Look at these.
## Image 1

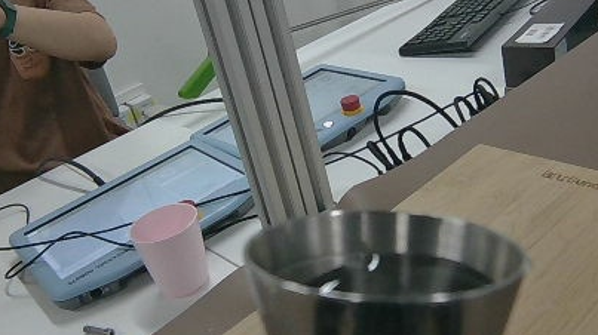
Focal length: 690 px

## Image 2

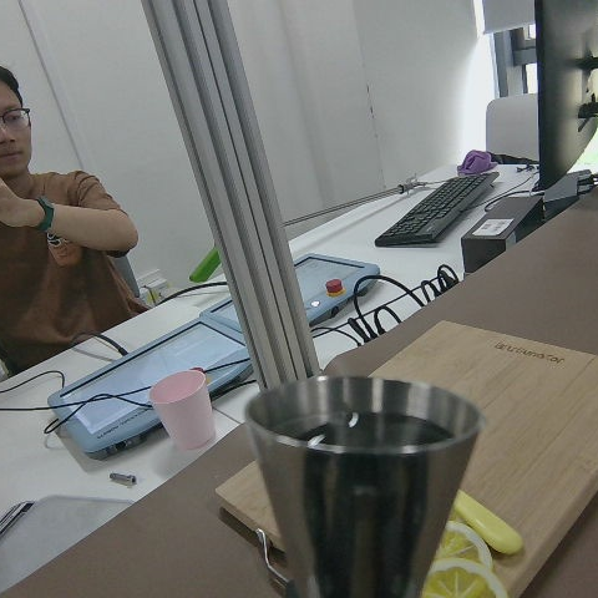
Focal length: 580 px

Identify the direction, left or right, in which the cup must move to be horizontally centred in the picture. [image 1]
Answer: right
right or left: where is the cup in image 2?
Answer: left
